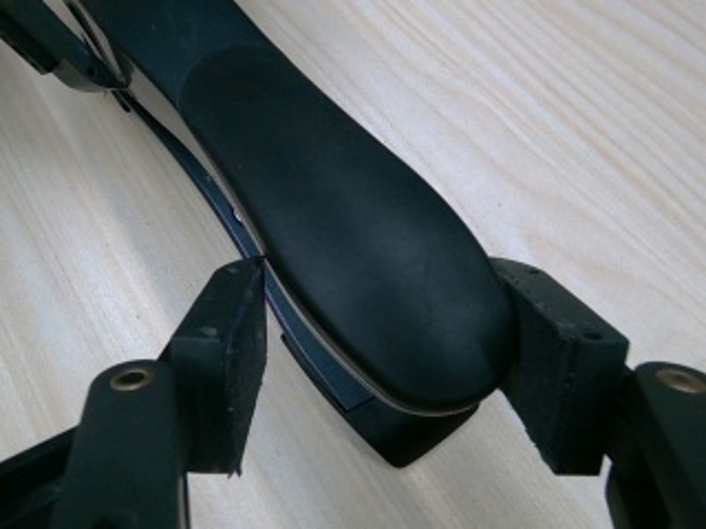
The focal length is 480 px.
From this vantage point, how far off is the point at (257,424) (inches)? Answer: Around 6.7 in.
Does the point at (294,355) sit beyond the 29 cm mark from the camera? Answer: No
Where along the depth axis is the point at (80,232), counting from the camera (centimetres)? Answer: The camera is 19.6 cm from the point at (80,232).
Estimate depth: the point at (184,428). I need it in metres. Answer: The depth is 0.072 m.
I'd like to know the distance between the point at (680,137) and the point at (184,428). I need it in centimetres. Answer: About 22.5 cm.
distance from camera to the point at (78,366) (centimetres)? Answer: 17.8 cm.
